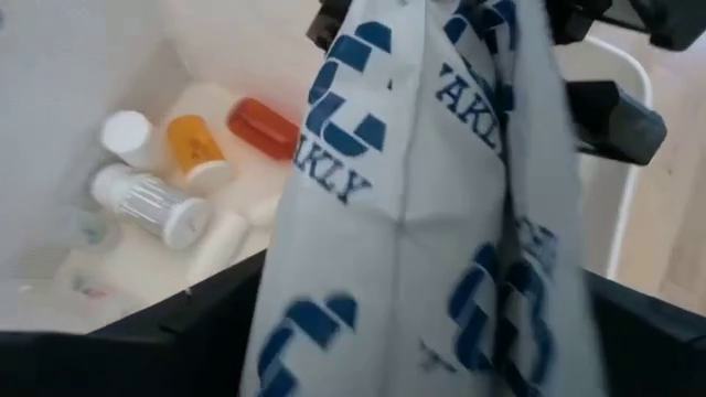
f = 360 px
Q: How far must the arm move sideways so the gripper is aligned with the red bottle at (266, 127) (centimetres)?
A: 10.3 cm left
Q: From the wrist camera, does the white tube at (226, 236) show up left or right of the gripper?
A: left
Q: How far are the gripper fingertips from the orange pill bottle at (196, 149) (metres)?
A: ~0.302 m
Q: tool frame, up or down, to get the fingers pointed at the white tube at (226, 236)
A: down
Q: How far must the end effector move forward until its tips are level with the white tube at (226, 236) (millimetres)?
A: ~209 mm
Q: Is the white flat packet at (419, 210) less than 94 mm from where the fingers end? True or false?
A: true
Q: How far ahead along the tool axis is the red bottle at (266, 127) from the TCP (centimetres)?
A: ~27.1 cm
